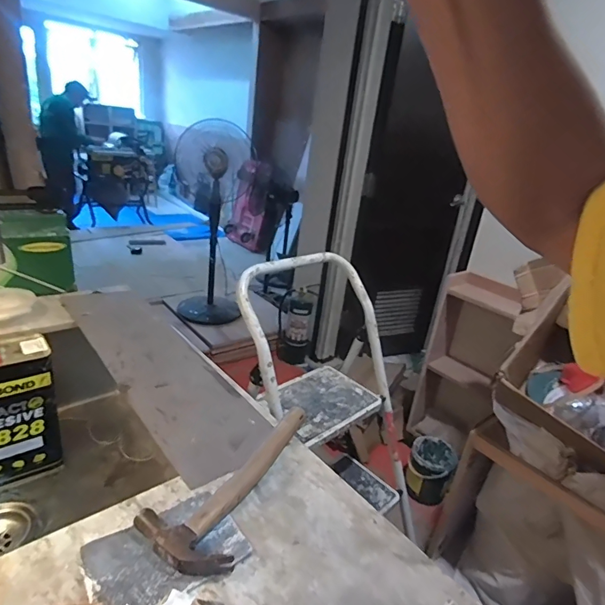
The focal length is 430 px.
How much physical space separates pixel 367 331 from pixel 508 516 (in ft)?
2.26

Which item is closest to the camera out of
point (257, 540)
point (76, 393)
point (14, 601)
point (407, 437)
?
point (14, 601)

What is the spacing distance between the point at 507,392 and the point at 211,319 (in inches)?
70.42

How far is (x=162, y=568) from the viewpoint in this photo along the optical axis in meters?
0.43

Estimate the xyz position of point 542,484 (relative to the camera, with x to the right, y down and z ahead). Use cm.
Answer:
(60.5, 45.9, 108.3)

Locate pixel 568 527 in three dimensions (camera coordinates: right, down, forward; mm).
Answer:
(655, 554, 1057)

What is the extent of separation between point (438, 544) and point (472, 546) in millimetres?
104

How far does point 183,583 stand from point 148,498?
0.12 meters

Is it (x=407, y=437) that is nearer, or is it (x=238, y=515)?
(x=238, y=515)

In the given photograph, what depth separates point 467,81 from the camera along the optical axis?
0.23 metres

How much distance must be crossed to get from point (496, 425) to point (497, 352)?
422 mm

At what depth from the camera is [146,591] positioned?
410mm

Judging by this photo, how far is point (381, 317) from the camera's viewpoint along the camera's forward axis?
2.77m

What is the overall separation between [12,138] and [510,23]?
5.542 feet

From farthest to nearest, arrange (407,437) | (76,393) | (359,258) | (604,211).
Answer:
(359,258), (407,437), (76,393), (604,211)

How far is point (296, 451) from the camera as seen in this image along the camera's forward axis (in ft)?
2.01

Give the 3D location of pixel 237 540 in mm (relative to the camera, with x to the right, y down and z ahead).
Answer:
(-71, 260, 469)

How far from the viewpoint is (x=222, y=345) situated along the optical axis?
237.8 centimetres

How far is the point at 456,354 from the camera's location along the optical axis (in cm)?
174.3

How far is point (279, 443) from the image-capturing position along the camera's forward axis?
0.61 metres

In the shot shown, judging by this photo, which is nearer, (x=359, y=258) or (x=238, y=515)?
(x=238, y=515)

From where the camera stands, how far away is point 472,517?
134.5 cm

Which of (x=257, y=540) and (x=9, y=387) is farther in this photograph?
(x=9, y=387)
